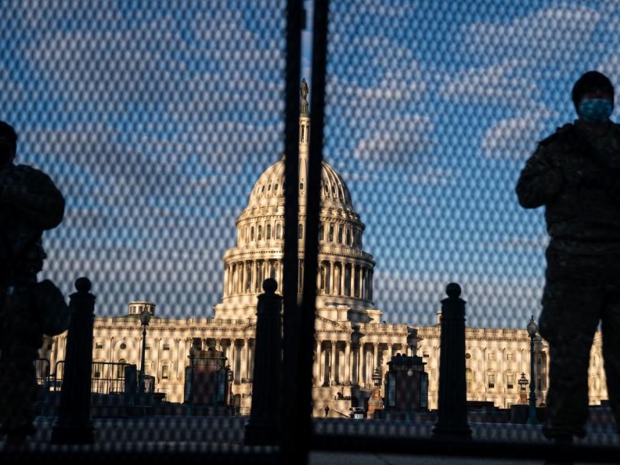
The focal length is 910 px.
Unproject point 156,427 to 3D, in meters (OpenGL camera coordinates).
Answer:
(-0.90, -1.15, -5.35)

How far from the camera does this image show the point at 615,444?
9.14 metres

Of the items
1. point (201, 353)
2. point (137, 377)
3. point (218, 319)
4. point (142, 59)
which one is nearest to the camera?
point (142, 59)

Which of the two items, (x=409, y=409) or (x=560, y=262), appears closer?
(x=560, y=262)

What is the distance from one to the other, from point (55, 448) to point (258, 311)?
3.54m

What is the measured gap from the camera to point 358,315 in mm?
69996

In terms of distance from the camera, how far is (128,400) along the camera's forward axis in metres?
19.9

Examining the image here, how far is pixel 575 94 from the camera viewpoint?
19.2 ft

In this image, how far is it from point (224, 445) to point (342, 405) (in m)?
63.9

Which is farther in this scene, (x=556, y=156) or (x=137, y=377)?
(x=137, y=377)

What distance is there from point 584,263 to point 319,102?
232cm

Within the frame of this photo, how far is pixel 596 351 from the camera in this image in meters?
8.61

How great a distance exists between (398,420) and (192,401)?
403 inches

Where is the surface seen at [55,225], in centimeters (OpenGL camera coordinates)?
(-172, 5, -618)

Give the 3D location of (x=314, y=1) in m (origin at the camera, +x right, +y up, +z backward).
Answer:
(0.02, 1.19, -4.68)

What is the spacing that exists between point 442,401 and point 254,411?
9.64ft

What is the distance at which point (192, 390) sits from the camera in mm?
11013

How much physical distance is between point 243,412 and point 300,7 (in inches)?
2246

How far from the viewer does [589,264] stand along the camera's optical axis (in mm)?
5904

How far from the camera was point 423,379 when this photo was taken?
22.4 m

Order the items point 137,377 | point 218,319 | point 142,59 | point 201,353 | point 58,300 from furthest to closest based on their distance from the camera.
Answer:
point 137,377
point 201,353
point 218,319
point 58,300
point 142,59

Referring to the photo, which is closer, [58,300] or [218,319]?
[58,300]

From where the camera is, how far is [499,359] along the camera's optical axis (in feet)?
26.8
